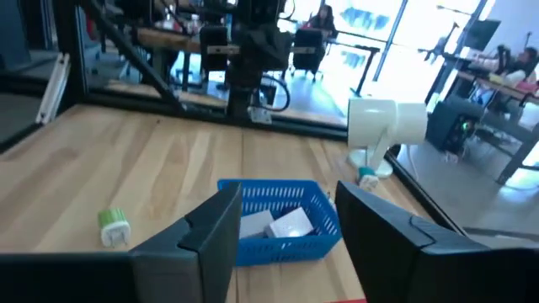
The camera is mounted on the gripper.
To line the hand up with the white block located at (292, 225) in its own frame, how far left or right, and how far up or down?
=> Right by 0.020 metres, down by 0.159 metres.
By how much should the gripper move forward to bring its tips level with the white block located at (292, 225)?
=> 0.198 metres.
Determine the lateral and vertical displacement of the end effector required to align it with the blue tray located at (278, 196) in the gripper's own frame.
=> Right by 0.004 metres, down by 0.157 metres.
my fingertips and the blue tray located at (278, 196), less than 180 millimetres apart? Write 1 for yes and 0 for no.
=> 0
